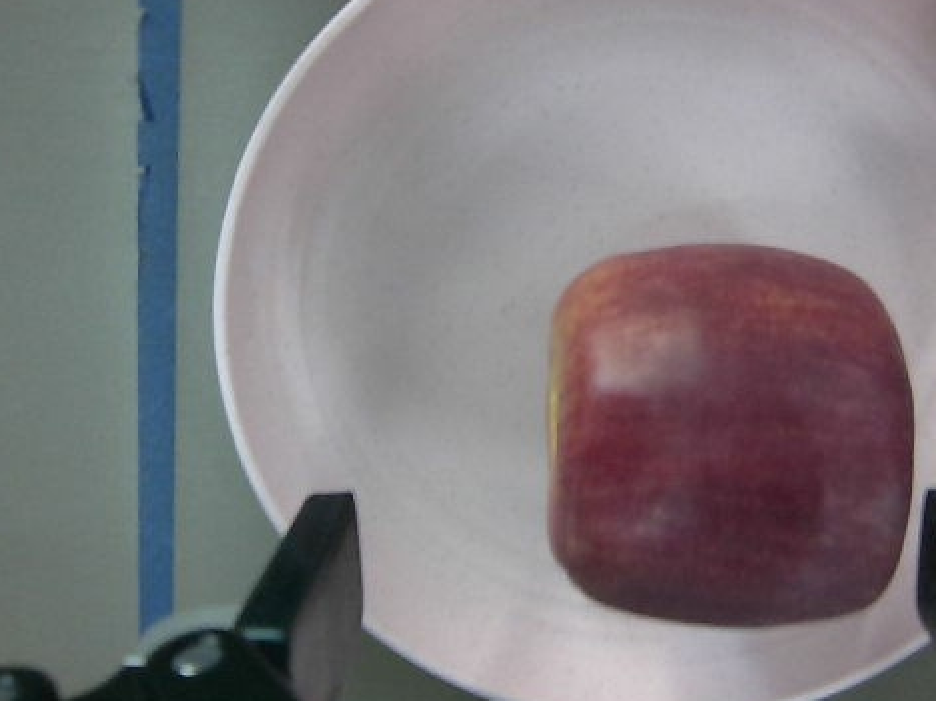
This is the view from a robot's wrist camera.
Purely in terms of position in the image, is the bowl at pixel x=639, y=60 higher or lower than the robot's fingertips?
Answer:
Higher.
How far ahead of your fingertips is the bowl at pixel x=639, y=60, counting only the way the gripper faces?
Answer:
Roughly 0.063 m.
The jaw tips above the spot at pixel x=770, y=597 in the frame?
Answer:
Yep.
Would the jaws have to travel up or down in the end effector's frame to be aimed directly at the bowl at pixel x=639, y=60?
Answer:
Up.
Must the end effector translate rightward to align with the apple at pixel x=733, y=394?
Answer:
Yep
